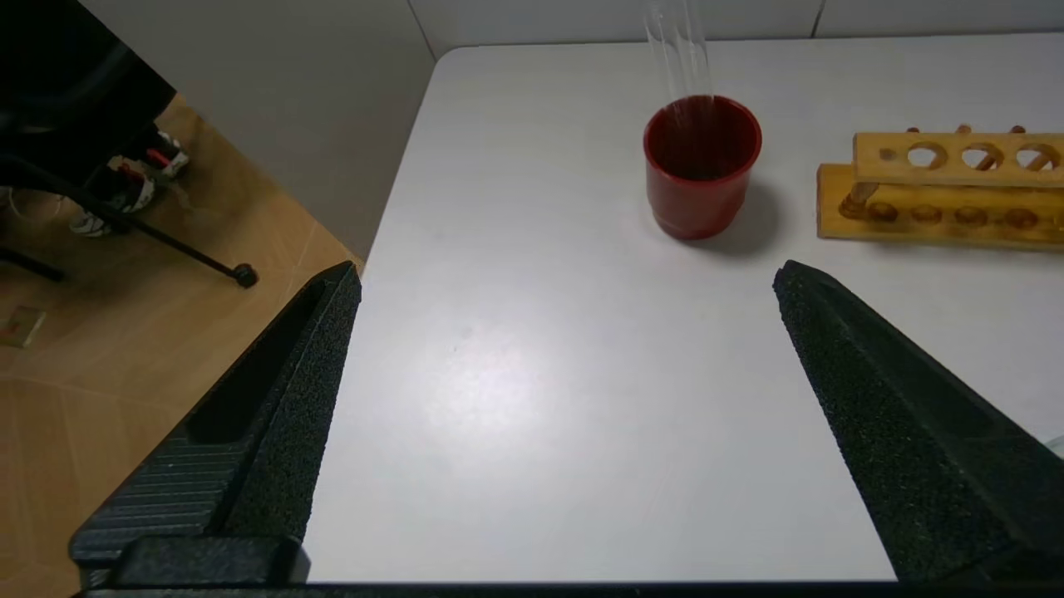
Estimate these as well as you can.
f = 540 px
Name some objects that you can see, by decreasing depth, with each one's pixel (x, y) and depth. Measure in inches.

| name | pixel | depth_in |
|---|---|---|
| shoe | [167, 156] | 75.4 |
| shoe | [125, 189] | 73.6 |
| black office chair | [73, 95] | 47.3 |
| red cup | [701, 152] | 17.5 |
| wooden test tube rack | [965, 187] | 16.1 |

